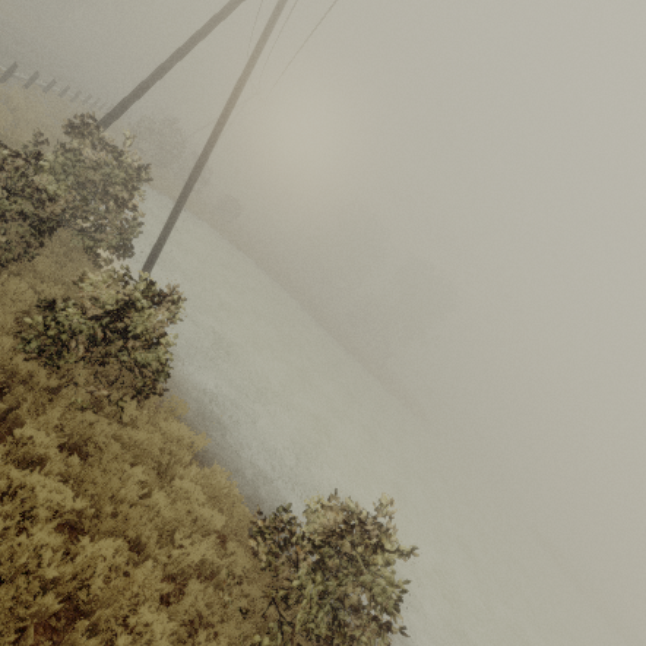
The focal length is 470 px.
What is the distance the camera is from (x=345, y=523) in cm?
595

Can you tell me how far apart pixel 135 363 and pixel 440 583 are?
13515 mm

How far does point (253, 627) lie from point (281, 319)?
84.8 ft

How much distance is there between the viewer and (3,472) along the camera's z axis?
535 cm

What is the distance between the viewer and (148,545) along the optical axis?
243 inches

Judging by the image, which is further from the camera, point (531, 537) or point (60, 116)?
point (531, 537)

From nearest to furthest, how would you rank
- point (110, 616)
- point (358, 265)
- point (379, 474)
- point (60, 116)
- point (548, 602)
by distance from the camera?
point (110, 616) < point (379, 474) < point (60, 116) < point (548, 602) < point (358, 265)

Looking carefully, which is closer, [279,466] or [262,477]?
[262,477]

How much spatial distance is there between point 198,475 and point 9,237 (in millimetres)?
6336

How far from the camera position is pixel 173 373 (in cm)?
1175

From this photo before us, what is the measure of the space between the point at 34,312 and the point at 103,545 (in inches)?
185

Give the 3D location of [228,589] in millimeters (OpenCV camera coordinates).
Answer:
(-1355, 3886, 6771)

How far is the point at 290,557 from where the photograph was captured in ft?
21.6

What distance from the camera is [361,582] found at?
21.2 feet

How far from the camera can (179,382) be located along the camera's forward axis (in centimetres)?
1161

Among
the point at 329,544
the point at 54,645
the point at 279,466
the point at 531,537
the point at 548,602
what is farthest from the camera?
the point at 531,537

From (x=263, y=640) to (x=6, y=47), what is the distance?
3054 cm

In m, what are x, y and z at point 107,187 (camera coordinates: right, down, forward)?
(-5.14, -3.22, 11.67)

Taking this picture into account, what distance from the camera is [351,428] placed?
23457 mm

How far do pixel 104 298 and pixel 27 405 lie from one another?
206 centimetres

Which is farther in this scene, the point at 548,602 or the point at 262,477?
the point at 548,602

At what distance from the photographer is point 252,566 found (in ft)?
24.4
